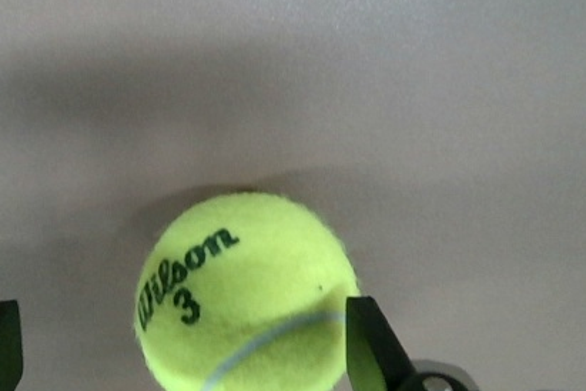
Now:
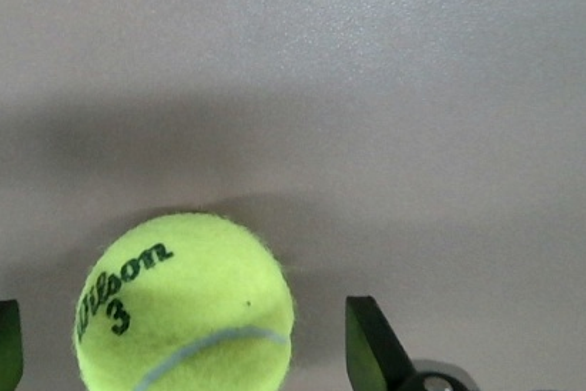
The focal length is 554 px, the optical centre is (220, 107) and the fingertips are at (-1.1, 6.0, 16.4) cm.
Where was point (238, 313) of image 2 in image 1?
[311, 297]
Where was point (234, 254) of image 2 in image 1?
[301, 237]
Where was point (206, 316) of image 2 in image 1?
[279, 302]
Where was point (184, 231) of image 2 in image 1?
[247, 215]
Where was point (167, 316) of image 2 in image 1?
[240, 304]
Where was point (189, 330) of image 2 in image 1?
[264, 318]
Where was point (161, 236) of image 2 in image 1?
[223, 220]
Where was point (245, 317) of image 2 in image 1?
[318, 301]
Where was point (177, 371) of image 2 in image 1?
[253, 360]
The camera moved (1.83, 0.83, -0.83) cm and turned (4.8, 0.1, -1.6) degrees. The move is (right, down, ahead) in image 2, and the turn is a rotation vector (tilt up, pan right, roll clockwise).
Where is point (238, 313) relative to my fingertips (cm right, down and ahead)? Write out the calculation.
In image 1: (311, 297)
Lens distortion: small
Without the rotation = (311, 297) rotated by (-4.8, -0.1, 1.6) degrees = (307, 353)
Shift in x = 307 - 238 = 69 px
Pixels from centre = 307 - 220 = 87 px
Depth = (focal length · move right - pixels from centre · move ahead) / shift = (554 · 1.83 - 87 · (-0.83)) / 69 = (1013.82 - (-72.21)) / 69 = 1086.03 / 69 = 15.7 cm
Right of the camera = (x - centre x) · depth / focal length = (238 - 220) · 15.7 / 554 = 0.5 cm
Down from the camera = (y - centre y) · depth / focal length = (313 - 107) · 15.7 / 554 = 5.8 cm
From the fingertips = (right, down, depth) - fingertips = (0.5, 5.8, 15.7) - (-1.1, 6.0, 16.4) = (1.6, -0.2, -0.7) cm
Would the fingertips close on that exact spot? yes
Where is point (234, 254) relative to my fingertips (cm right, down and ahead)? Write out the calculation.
In image 1: (301, 237)
Lens distortion: small
Without the rotation = (301, 237) rotated by (-4.8, -0.1, 1.6) degrees = (298, 289)
Shift in x = 298 - 234 = 64 px
Pixels from centre = 298 - 220 = 78 px
Depth = (focal length · move right - pixels from centre · move ahead) / shift = (554 · 1.83 - 78 · (-0.83)) / 64 = (1013.82 - (-64.74)) / 64 = 1078.56 / 64 = 16.9 cm
Right of the camera = (x - centre x) · depth / focal length = (234 - 220) · 16.9 / 554 = 0.4 cm
Down from the camera = (y - centre y) · depth / focal length = (254 - 107) · 16.9 / 554 = 4.5 cm
From the fingertips = (right, down, depth) - fingertips = (0.4, 4.5, 16.9) - (-1.1, 6.0, 16.4) = (1.5, -1.5, 0.5) cm
Would the fingertips close on that exact spot? maybe
